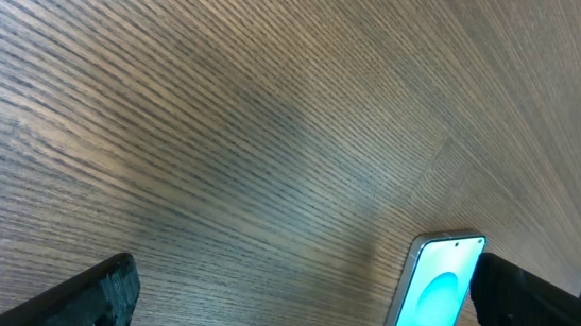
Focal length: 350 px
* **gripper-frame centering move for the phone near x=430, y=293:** right 8.1 cm, down 11.0 cm
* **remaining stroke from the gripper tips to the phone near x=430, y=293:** 8.8 cm
